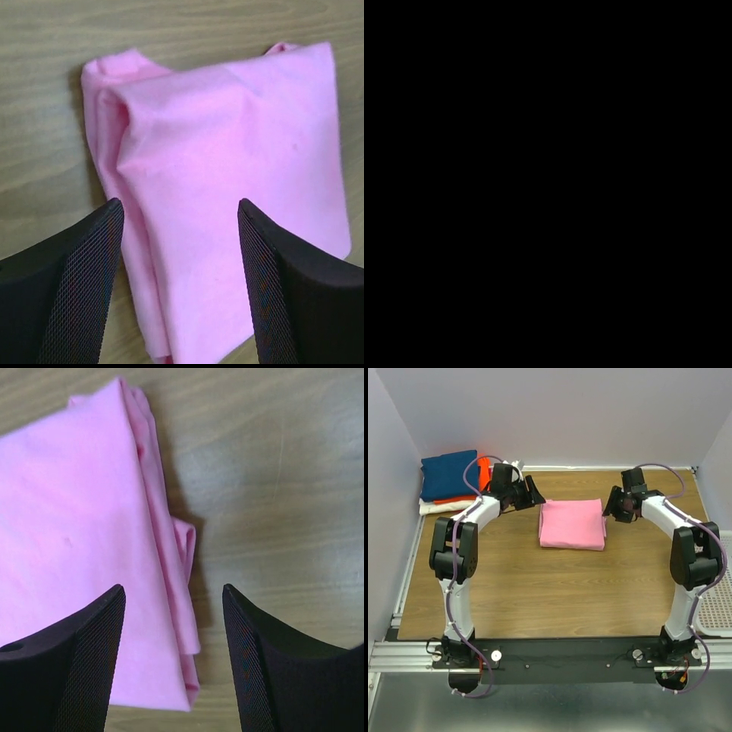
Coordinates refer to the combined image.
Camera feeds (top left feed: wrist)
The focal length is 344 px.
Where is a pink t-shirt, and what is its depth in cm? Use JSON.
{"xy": [226, 176], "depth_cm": 25.1}
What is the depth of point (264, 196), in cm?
27.8
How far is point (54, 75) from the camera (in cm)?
19.7
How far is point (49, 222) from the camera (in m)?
0.201
